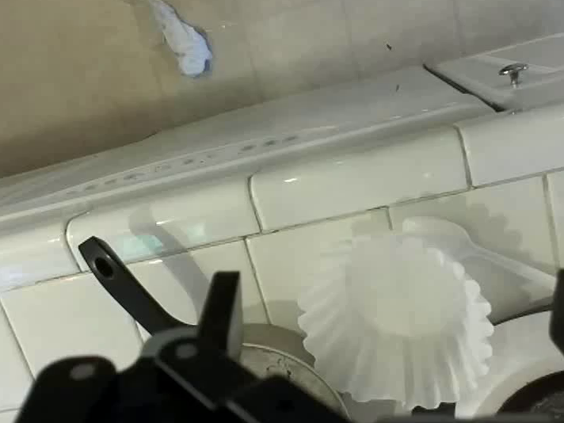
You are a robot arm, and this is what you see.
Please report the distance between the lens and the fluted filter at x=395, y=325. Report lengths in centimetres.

45.1cm

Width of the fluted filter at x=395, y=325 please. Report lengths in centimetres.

12.6cm

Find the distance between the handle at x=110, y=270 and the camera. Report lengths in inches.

16.6in

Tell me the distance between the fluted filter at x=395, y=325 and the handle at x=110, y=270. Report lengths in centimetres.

21.9cm

